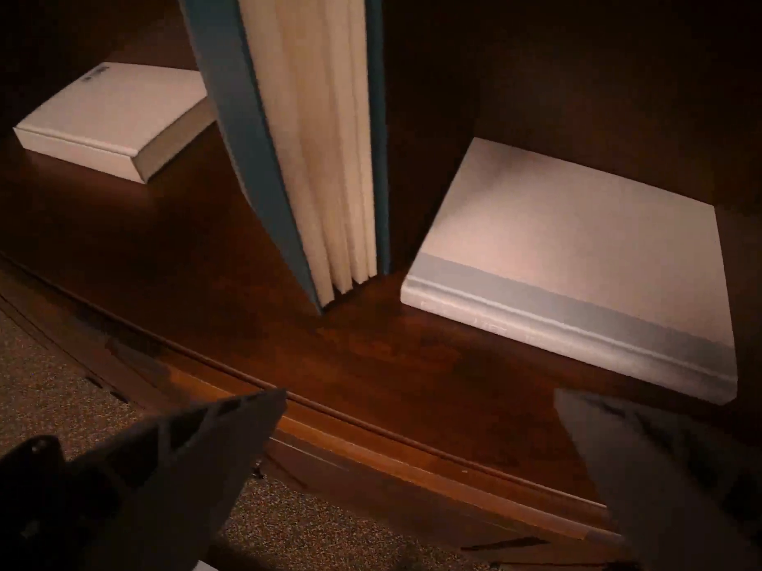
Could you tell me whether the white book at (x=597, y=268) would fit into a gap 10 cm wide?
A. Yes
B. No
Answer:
B
